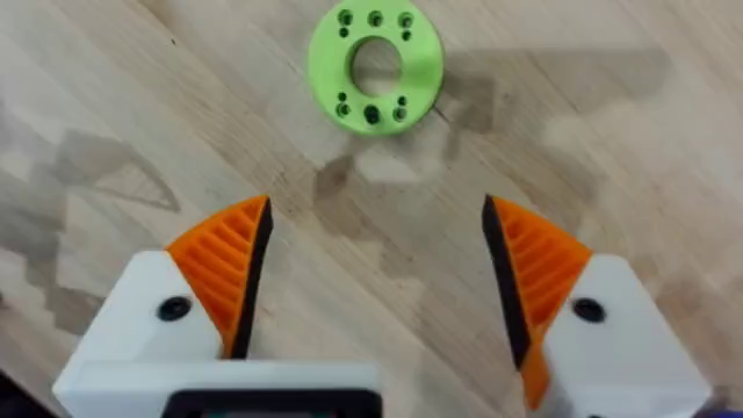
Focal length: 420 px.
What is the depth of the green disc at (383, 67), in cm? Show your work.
True size ≈ 8.7 cm
Edge pixels: (309, 67), (442, 67)
Size in pixels = 442 − 309 = 133 px
Distance from the camera = focal length × true size / size in pixels = 420 × 8.7 / 133 = 27.5 cm
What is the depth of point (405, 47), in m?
0.270
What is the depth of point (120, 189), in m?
0.339
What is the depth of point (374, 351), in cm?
34.9
